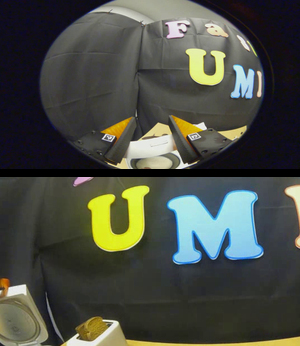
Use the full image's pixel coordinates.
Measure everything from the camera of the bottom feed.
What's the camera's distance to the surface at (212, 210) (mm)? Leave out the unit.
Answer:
622
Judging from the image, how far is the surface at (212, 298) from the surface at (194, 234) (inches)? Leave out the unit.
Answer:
11.1
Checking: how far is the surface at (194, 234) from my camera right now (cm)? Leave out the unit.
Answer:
65.2
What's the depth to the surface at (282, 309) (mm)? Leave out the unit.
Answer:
516
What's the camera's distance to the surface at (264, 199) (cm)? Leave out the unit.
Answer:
54.1
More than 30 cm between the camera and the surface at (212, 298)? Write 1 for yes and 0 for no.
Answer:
1
